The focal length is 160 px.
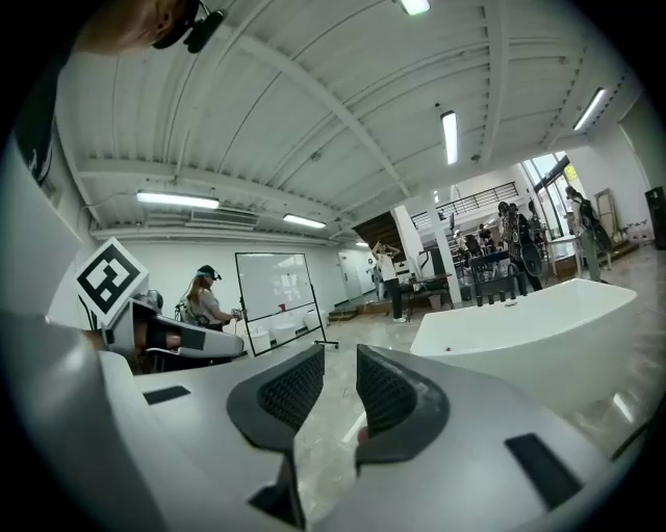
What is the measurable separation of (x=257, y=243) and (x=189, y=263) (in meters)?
1.597

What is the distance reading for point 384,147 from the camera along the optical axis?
2130mm

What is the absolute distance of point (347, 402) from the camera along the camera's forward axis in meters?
1.124

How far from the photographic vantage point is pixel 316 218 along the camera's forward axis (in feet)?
13.223

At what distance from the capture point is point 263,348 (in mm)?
2583

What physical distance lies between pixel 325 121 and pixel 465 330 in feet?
8.375

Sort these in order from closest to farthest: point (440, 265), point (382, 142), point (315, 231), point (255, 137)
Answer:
1. point (255, 137)
2. point (382, 142)
3. point (440, 265)
4. point (315, 231)

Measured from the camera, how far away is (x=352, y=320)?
4061 millimetres

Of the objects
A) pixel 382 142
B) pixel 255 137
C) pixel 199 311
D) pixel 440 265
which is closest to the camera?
pixel 199 311

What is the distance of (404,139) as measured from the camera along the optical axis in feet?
6.549

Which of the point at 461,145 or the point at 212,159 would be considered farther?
the point at 461,145

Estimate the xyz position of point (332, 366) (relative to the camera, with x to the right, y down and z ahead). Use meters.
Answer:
(-0.053, 1.285, 1.863)

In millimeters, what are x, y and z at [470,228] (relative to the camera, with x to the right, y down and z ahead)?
(4129, -1230, 3918)

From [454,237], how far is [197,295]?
523.0 cm

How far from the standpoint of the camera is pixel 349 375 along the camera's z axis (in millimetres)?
1570

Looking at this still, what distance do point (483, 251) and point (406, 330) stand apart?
2.916 meters

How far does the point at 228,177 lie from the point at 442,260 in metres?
4.455

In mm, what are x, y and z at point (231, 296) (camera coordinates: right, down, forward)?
(-2169, 595, 2887)

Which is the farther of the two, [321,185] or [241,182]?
[321,185]

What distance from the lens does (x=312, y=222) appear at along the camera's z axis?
3581mm

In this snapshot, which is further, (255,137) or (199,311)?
(255,137)

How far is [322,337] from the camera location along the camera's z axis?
321.8cm

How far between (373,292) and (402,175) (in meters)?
3.867
